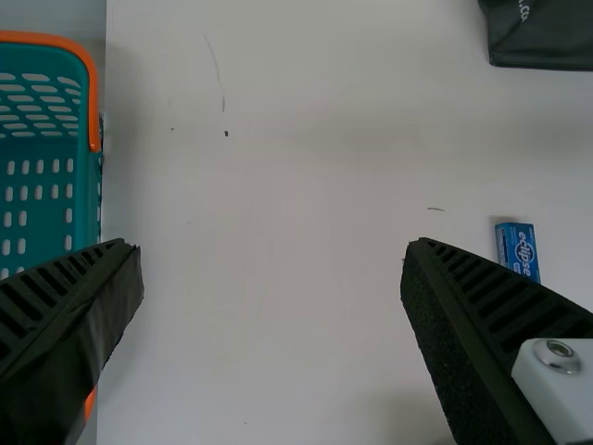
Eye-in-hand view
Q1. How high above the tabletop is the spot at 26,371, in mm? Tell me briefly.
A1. Measured up from the tabletop, the spot at 26,371 is at 305 millimetres.

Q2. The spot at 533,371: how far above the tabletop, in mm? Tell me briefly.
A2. The spot at 533,371 is 322 millimetres above the tabletop.

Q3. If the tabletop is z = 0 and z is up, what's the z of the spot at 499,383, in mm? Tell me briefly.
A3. Relative to the tabletop, the height of the spot at 499,383 is 318 millimetres.

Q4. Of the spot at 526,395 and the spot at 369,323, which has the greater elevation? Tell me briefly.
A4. Of the spot at 526,395 and the spot at 369,323, the spot at 526,395 is higher.

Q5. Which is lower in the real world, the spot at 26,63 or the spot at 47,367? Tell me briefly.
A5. The one that's lower is the spot at 26,63.

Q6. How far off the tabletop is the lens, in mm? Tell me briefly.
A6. The camera is 380 millimetres above the tabletop.

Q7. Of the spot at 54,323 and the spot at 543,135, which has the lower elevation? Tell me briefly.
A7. The one that's lower is the spot at 543,135.

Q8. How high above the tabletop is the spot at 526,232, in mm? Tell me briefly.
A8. Relative to the tabletop, the height of the spot at 526,232 is 20 millimetres.

